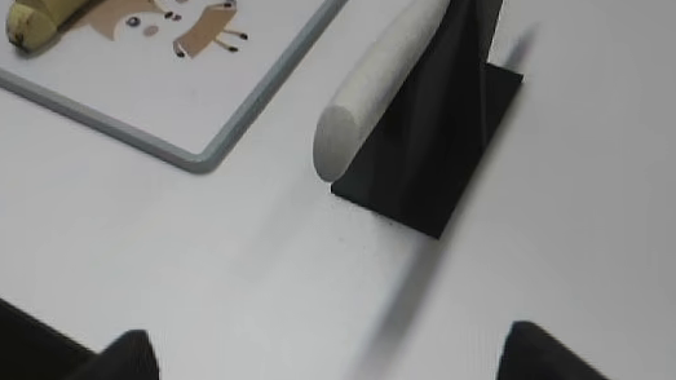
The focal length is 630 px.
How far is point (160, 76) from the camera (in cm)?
45.7
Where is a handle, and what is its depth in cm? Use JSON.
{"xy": [387, 69], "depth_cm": 26.3}
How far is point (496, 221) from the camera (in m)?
0.402
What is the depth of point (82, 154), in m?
0.425
